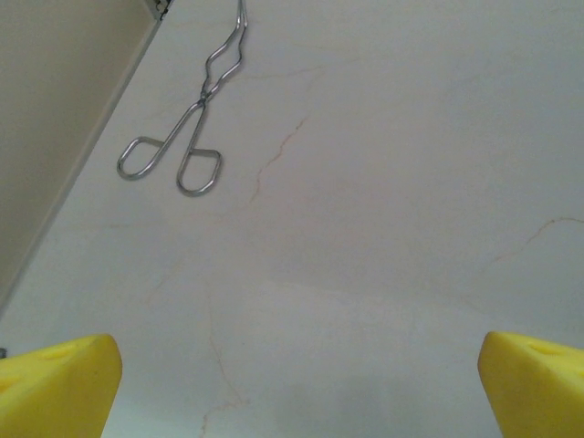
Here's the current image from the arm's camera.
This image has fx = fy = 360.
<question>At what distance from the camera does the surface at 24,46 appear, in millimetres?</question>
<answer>334 millimetres</answer>
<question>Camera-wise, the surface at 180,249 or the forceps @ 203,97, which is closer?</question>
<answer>the surface at 180,249</answer>
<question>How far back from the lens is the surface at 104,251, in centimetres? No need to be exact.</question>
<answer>30 centimetres</answer>
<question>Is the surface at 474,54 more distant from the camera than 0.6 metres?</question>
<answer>no</answer>
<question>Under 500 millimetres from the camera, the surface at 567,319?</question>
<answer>yes</answer>
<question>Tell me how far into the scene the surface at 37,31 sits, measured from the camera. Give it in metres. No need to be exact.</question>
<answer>0.34 metres</answer>
